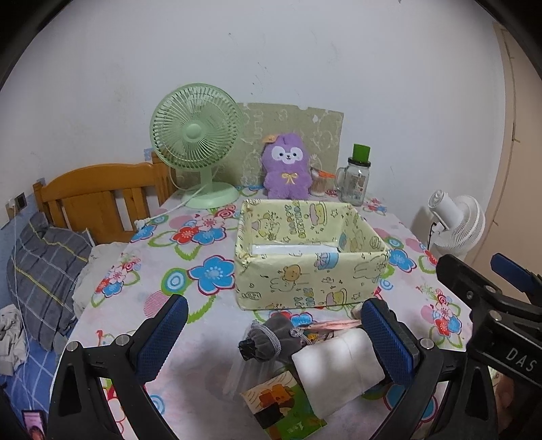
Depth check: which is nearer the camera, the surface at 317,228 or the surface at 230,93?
Pretty sure it's the surface at 317,228.
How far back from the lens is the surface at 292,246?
38.8cm, roughly.
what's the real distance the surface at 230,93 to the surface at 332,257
Just about 59.4cm.
